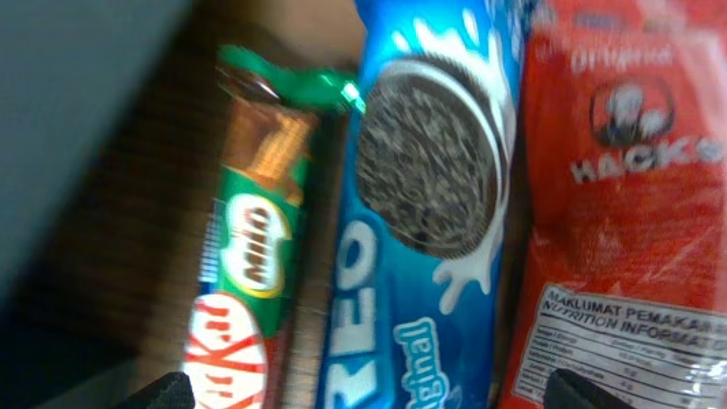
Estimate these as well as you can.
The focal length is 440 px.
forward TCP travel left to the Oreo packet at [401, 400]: 7 millimeters.
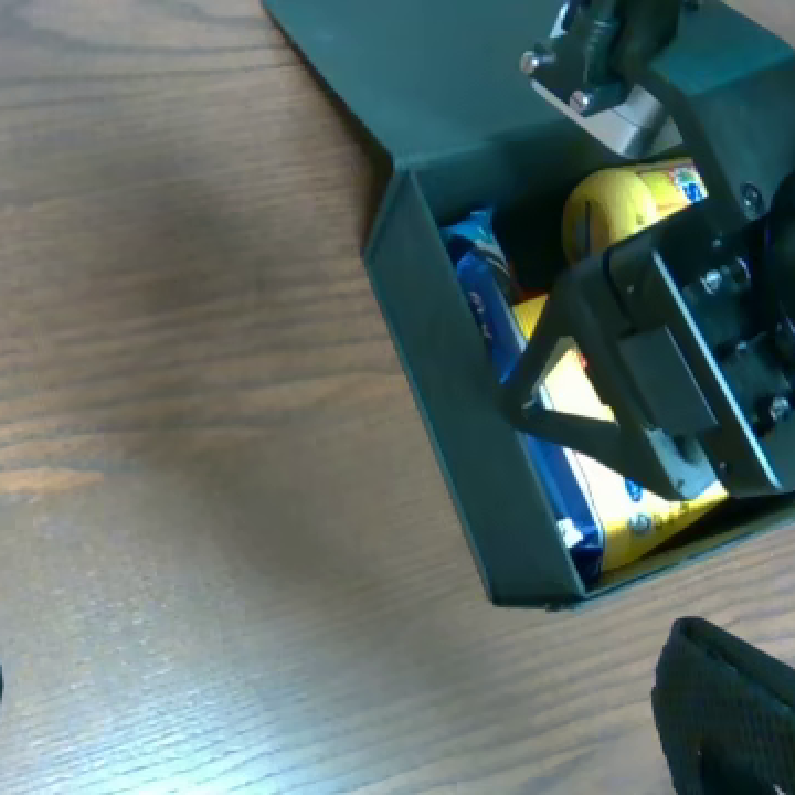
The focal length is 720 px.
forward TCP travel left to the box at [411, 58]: 314 millimeters.
